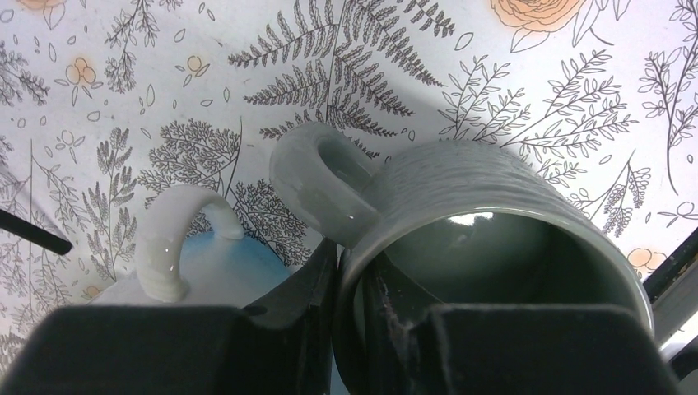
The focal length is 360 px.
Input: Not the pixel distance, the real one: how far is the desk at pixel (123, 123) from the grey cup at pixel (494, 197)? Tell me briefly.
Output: roughly 19.6cm
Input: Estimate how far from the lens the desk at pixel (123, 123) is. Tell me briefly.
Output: The camera is 19.5cm from the desk at pixel (123, 123).
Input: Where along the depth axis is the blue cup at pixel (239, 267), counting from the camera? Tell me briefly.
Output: Its depth is about 17.0cm.
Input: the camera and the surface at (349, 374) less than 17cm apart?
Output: Yes.
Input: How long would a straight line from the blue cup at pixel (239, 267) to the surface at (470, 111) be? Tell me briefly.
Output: approx 13.1cm
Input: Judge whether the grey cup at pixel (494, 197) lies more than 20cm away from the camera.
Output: No.
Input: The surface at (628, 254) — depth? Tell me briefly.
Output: Roughly 17.5cm from the viewpoint.
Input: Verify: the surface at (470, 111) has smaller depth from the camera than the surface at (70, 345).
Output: No.
